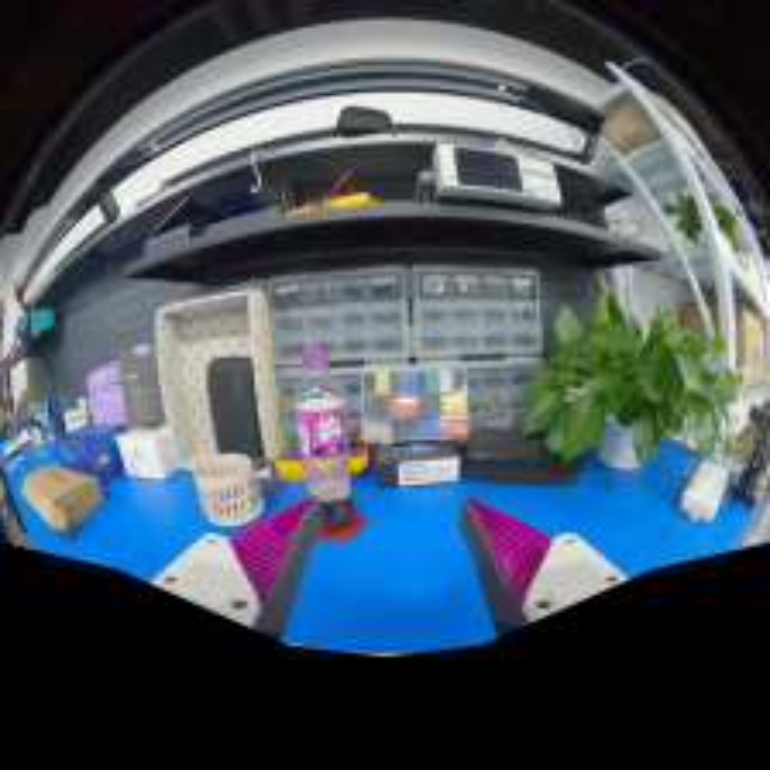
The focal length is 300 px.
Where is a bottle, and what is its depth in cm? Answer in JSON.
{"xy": [317, 403], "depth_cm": 32.5}
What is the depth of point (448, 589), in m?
0.253
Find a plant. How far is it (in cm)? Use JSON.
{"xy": [630, 376], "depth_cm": 36.8}
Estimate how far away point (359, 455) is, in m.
0.532
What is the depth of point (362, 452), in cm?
53.8
